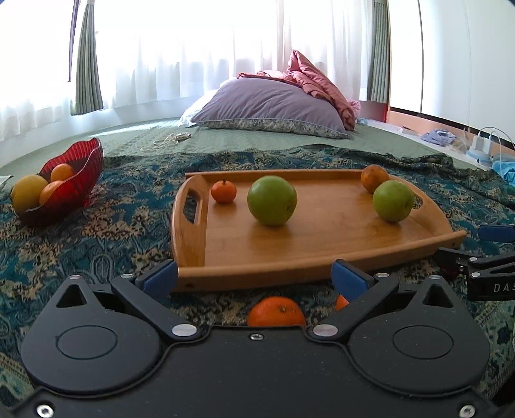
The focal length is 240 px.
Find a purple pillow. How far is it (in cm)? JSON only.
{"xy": [245, 103], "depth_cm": 96.2}
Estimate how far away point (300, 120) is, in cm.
91.0
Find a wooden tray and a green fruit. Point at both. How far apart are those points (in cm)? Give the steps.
Wooden tray: at (222, 251), depth ≈ 24.1 cm
Green fruit: at (270, 198), depth ≈ 26.2 cm
Difference in the image plane ≈ 7.5 cm
Depth difference = 26.2 − 24.1 = 2.1 cm
Straight-line distance = √(difference in the image plane² + depth difference²) = √(7.5² + 2.1²) = 7.8 cm
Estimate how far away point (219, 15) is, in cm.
125.7
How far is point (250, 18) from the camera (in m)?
1.29
